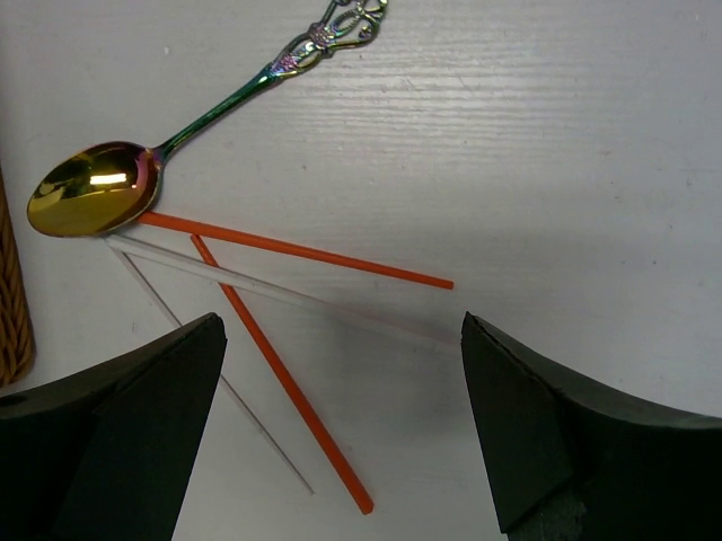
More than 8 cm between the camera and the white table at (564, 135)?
Yep
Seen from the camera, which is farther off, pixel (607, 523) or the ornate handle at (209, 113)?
ornate handle at (209, 113)
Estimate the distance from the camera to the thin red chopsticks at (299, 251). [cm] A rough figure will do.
23
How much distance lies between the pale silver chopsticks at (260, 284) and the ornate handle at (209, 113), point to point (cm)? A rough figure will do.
9
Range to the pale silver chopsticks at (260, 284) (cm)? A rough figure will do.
24
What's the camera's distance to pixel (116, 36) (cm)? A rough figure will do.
22
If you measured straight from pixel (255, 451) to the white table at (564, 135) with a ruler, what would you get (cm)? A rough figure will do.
24
